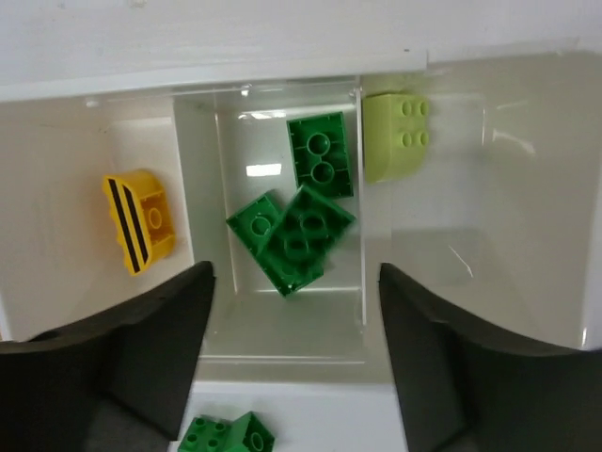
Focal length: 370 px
When the green legos is pulled away from the orange-yellow brick at (x=139, y=219), which side of the green legos goes first, right or left?

Right.

Does nudging the green legos toward the left edge of the picture mean closing in on the orange-yellow brick at (x=139, y=219) sideways?

Yes.

Suppose two grippers wait at opposite side edges of the image. Which one, right or left, has the shorter reach to the white plastic tray at (x=489, y=236)?

Right.

